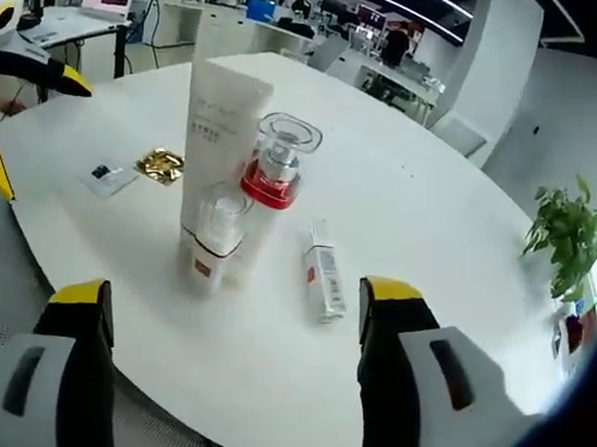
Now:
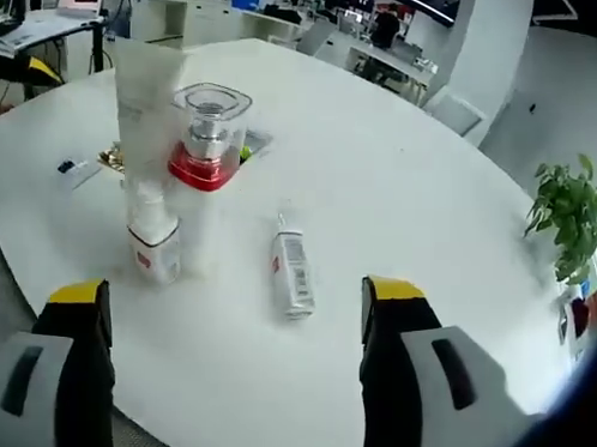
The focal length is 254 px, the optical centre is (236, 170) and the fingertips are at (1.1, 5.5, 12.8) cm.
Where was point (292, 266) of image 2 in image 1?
[327, 276]
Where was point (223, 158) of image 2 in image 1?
[291, 182]
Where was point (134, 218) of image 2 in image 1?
[204, 230]
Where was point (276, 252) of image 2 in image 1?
[311, 262]
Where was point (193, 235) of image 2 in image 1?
[252, 247]
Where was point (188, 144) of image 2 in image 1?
[265, 166]
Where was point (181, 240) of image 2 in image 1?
[241, 251]
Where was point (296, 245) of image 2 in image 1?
[329, 256]
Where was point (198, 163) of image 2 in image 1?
[271, 184]
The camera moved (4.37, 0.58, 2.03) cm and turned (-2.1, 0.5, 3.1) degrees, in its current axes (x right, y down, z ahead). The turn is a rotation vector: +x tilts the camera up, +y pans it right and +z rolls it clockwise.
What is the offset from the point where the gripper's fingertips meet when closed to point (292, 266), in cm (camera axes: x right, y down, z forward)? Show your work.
In image 1: (327, 276)
Lens distortion: too large to triangulate
Depth by eye ≈ 21.3 cm
Right of the camera ≈ 5.1 cm
Down from the camera ≈ 8.7 cm
Offset = (right, down, depth) − fingertips = (5.1, 8.7, 21.3) − (1.1, 5.5, 12.8) = (4.0, 3.2, 8.5) cm
If I closed now, would that point be between the fingertips? no
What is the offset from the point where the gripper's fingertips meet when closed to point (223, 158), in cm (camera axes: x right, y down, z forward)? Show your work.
In image 1: (291, 182)
Lens distortion: small
With the camera's turn undone = (291, 182) rotated by (2.1, -0.5, -3.1) degrees = (289, 170)
Disparity in x = 289 − 223 = 66 px
Pixels from centre = 289 − 236 = 53 px
Depth = (focal length × move right − pixels from centre × move ahead) ÷ disparity = (254 × 4.37 − 53 × 2.03) ÷ 66 = (1109.98 − 107.59) ÷ 66 = 1002.39 ÷ 66 = 15.2 cm
Right of the camera = (x − centre x) × depth ÷ focal length = (223 − 236) × 15.2 ÷ 254 = -0.8 cm
Down from the camera = (y − centre y) × depth ÷ focal length = (158 − 170) × 15.2 ÷ 254 = -0.7 cm
Offset = (right, down, depth) − fingertips = (-0.8, -0.7, 15.2) − (1.1, 5.5, 12.8) = (-1.9, -6.2, 2.4) cm
If I closed now, would that point be between the fingertips? no
